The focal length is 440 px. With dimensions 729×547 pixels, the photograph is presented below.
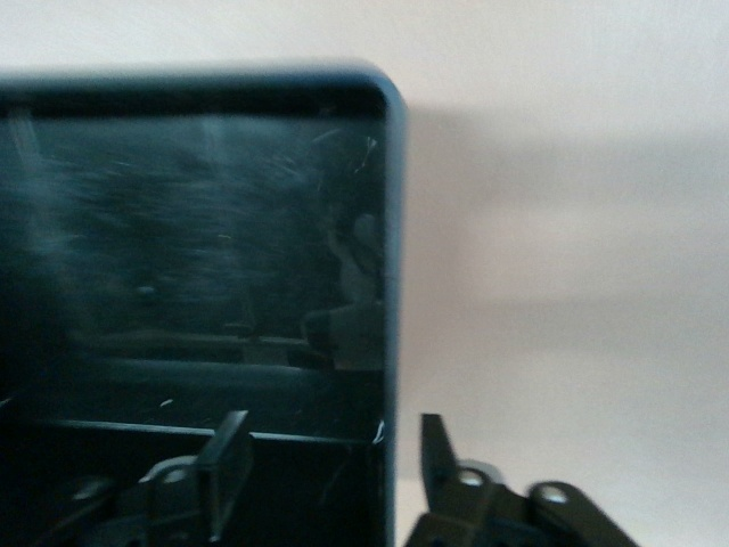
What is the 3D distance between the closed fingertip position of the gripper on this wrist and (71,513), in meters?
0.086

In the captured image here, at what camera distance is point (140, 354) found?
0.965ft

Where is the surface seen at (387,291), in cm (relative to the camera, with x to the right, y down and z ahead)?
(1.2, 0.9, 25.9)

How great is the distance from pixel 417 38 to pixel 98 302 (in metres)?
0.247

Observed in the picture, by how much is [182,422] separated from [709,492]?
14.61 inches

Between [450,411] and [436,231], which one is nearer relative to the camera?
[436,231]

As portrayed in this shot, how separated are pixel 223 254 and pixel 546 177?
0.610 ft

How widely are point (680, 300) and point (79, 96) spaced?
0.349 m

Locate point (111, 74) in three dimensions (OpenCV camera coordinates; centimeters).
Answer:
(-13.3, -10.4, 22.6)

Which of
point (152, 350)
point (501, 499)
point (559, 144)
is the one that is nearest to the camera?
point (501, 499)

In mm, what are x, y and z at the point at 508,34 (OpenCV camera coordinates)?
(67, -114, 207)

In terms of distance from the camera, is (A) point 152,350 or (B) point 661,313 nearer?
(B) point 661,313

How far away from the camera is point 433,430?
0.458 feet

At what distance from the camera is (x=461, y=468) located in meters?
0.116

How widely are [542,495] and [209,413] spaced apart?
259 millimetres

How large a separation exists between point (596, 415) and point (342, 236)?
202mm

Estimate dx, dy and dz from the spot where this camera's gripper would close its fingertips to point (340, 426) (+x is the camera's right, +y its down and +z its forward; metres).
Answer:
(-0.008, 0.045, 0.140)

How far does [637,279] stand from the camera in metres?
0.249

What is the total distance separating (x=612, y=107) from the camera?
0.216 meters

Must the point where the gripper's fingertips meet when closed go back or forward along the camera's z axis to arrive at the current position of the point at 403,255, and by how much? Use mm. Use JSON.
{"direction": "forward", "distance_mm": 90}

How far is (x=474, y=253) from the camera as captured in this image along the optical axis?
9.85 inches

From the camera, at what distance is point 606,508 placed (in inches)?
12.43

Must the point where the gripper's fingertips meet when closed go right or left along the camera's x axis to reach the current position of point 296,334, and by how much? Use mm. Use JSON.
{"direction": "left", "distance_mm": 34}

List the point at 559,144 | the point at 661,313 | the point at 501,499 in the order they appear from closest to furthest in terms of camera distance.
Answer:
the point at 501,499 < the point at 559,144 < the point at 661,313

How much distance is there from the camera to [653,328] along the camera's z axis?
259mm

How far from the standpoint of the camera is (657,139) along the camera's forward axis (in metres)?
0.220

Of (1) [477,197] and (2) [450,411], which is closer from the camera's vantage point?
(1) [477,197]
